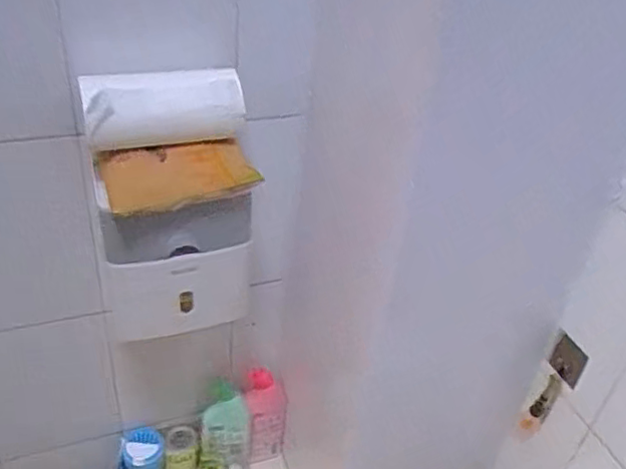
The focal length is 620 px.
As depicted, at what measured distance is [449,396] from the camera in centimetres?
106.9

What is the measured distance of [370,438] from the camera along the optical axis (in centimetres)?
113.6

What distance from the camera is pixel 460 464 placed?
109.0 centimetres

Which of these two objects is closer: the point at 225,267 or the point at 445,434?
the point at 225,267

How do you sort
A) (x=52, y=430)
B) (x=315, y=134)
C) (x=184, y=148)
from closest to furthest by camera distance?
(x=184, y=148), (x=315, y=134), (x=52, y=430)

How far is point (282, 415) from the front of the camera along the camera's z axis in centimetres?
113.7

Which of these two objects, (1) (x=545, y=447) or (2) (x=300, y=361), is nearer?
(1) (x=545, y=447)

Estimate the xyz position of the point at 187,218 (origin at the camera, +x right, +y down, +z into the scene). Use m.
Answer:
(-0.146, -0.018, 0.717)

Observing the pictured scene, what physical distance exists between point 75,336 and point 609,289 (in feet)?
2.427

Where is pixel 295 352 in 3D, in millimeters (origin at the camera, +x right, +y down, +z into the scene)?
(-31, 208, 1089)

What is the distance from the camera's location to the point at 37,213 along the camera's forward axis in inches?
29.02

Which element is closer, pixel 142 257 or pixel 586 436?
pixel 142 257

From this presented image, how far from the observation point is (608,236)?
0.758 m

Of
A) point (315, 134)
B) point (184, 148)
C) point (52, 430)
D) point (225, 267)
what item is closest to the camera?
point (184, 148)

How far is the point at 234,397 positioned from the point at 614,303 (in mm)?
602

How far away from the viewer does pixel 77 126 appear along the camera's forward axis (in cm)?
67.9

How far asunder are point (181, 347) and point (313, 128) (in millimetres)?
461

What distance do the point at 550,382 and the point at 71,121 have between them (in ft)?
2.418

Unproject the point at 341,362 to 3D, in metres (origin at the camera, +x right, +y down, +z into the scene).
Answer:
(0.051, 0.227, 1.097)

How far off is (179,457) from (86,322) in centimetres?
33.8

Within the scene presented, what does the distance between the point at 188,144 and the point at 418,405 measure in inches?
25.79

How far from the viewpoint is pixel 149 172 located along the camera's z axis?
678 mm

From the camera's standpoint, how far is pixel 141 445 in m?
1.054
